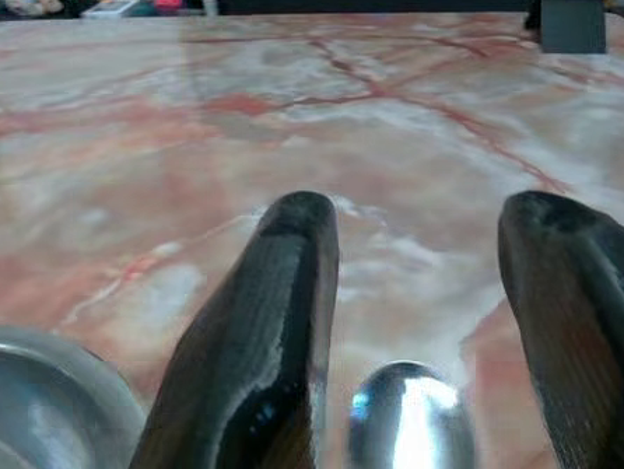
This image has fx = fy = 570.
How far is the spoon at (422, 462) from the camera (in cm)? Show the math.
Physical size ≈ 3.8 cm
Endpoints: (350, 462), (474, 462)
Apparent size = 474 - 350 = 124 px
Distance from the camera = focal length * physical size / apparent size = 570 * 3.8 / 124 = 17.5 cm
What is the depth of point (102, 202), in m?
0.34
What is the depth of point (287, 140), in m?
0.41
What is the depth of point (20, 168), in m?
0.38
